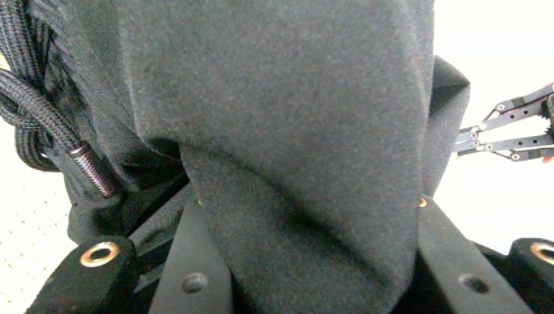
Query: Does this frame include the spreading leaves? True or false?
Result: False.
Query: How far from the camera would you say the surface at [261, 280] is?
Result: 5.7 centimetres.
